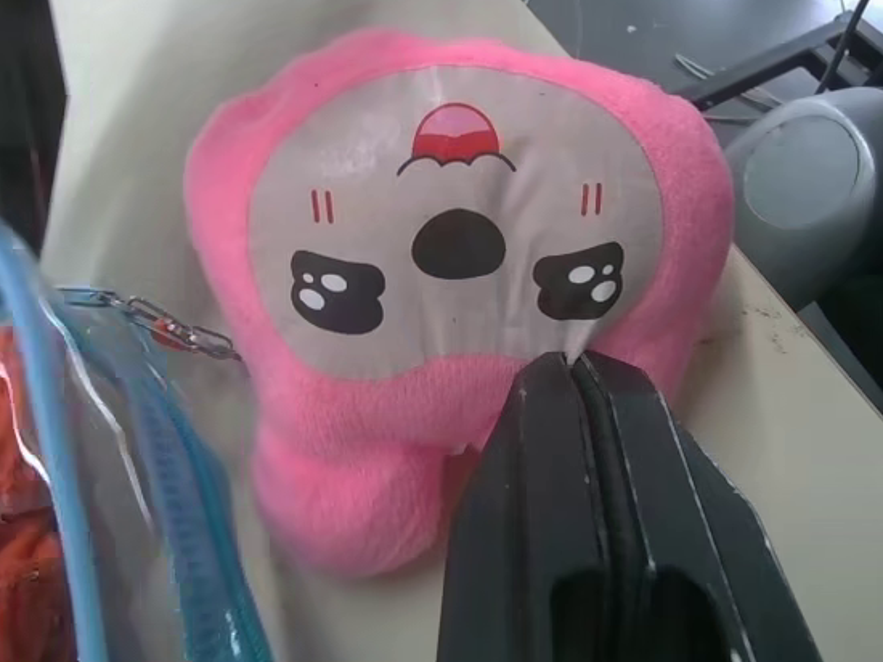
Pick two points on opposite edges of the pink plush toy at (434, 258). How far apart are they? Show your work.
Real size ≈ 9.0 cm
Edge pixels: (250, 374), (684, 102)
Size in pixels = sqrt((684 - 250)^2 + (374 - 102)^2) = 512 px
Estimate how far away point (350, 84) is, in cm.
10.1
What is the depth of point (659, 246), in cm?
10.2
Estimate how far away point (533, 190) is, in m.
0.097
